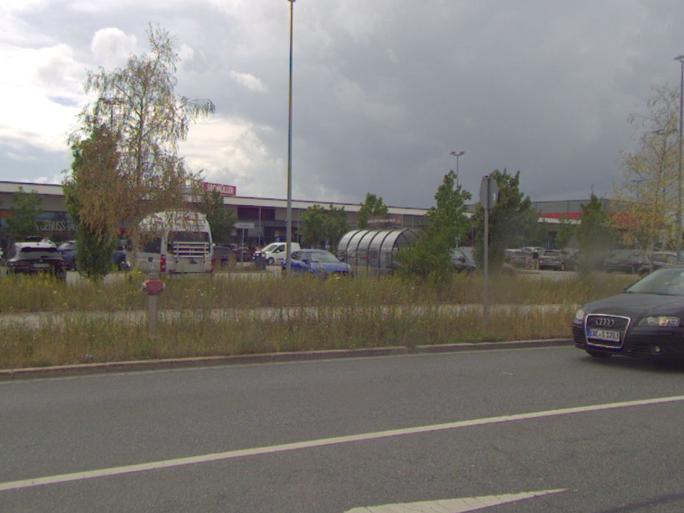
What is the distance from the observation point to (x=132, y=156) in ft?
48.9

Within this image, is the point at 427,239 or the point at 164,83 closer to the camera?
the point at 164,83

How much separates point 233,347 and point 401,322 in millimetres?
3101

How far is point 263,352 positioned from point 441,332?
3.47 m

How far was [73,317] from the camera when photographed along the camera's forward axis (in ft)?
33.4

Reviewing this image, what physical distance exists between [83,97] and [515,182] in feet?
63.3

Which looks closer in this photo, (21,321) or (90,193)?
(21,321)

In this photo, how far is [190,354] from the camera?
859 cm

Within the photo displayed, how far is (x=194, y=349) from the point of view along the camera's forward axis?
8.91 meters

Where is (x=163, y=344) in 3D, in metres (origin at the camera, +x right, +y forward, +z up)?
(-2.35, 8.79, -1.10)

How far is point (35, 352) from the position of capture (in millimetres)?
7847

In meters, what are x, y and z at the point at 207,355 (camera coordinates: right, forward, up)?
(-1.74, 8.70, -1.22)

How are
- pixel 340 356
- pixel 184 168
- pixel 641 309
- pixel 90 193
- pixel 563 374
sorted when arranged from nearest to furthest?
pixel 563 374, pixel 340 356, pixel 641 309, pixel 90 193, pixel 184 168

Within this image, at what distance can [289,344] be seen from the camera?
9379 mm

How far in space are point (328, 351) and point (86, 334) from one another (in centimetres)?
351

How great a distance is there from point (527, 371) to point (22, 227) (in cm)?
5335

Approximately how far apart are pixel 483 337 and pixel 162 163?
8.39m

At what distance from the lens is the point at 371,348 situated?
33.3 ft

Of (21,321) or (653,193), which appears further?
(653,193)

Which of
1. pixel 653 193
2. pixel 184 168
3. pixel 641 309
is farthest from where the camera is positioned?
pixel 653 193

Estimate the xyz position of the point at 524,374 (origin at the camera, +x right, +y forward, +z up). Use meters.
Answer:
(2.12, 8.43, -1.34)

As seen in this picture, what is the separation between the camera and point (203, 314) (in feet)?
35.0

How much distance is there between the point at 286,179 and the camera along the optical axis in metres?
25.0
